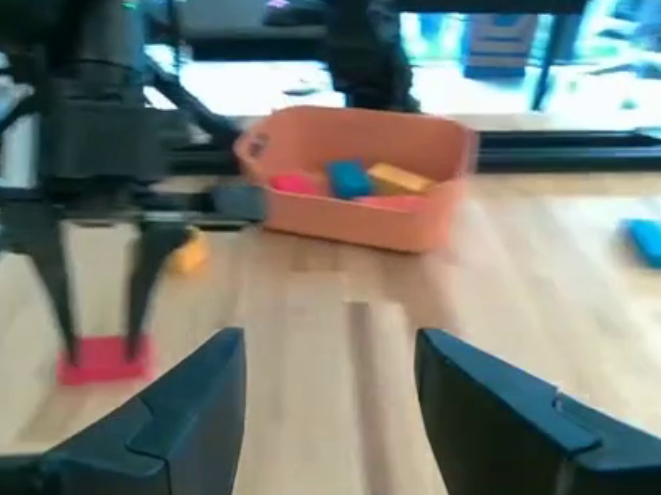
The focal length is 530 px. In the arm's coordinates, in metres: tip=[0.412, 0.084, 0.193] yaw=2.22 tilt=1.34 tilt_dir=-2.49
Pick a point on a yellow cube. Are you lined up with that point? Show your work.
Yellow cube: pixel (394, 181)
Going straight down, the gripper lands: below the image
Error right in the image ≈ 0.089 m
Error up in the image ≈ 0.394 m
Image right, in the arm's axes = (cos(yaw), sin(yaw)) = (cos(2.22), sin(2.22)) = (-0.605, 0.797)
Image up, in the arm's axes = (-sin(yaw), cos(yaw)) = (-0.797, -0.605)
Move = error right × image right + error up × image up = 0.089 × (-0.605, 0.797) + 0.394 × (-0.797, -0.605) = (-0.368, -0.167) m
Goal = tip + move = (0.412, 0.084) + (-0.368, -0.167) = (0.044, -0.083) m
Length of the move = √((-0.368)² + (-0.167)²) = 0.404 m
Lined up (within 0.02 m)? 0.404 ≥ 0.02, so no
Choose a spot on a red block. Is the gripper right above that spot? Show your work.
Red block: pixel (101, 368)
Going straight down, the gripper lands: below the image
Error right in the image ≈ -0.144 m
Error up in the image ≈ 0.179 m
Image right, in the arm's axes = (cos(yaw), sin(yaw)) = (cos(2.22), sin(2.22)) = (-0.605, 0.797)
Image up, in the arm's axes = (-sin(yaw), cos(yaw)) = (-0.797, -0.605)
Move = error right × image right + error up × image up = -0.144 × (-0.605, 0.797) + 0.179 × (-0.797, -0.605) = (-0.056, -0.223) m
Goal = tip + move = (0.412, 0.084) + (-0.056, -0.223) = (0.356, -0.139) m
Length of the move = √((-0.056)² + (-0.223)²) = 0.230 m
Lined up (within 0.02 m)? 0.230 ≥ 0.02, so no
